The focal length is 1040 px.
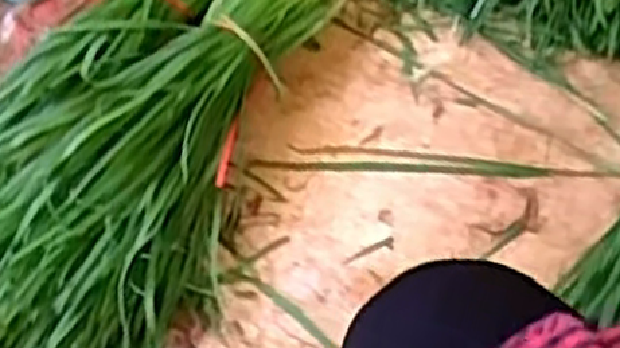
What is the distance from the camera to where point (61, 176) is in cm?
88.2

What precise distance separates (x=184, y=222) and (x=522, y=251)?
297 mm

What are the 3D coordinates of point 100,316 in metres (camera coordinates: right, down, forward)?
(-0.173, 0.117, 0.851)

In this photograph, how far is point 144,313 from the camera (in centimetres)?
86.2

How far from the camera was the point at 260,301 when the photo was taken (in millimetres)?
901

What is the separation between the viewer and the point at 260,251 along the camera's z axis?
92.8 centimetres

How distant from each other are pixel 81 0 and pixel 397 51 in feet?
1.072

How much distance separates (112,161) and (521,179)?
0.369m

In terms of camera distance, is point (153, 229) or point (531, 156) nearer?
point (153, 229)

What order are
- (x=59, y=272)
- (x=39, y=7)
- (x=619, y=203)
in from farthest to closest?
(x=39, y=7)
(x=619, y=203)
(x=59, y=272)

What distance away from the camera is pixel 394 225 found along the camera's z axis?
938 mm

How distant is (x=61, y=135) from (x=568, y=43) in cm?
48.9

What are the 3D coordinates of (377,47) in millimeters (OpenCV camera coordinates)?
(66, -125, 1033)

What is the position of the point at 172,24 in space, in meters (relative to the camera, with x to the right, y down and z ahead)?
(-0.130, -0.142, 0.981)

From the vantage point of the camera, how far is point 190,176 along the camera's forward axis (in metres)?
0.905

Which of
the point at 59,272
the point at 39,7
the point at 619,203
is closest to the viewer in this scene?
the point at 59,272

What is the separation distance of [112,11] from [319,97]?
216 millimetres

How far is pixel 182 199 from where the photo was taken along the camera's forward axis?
0.898 meters

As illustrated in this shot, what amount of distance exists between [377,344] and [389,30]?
59.7 cm

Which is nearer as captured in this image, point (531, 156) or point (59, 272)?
point (59, 272)

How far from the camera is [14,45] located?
3.445 ft

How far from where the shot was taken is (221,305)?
2.946ft
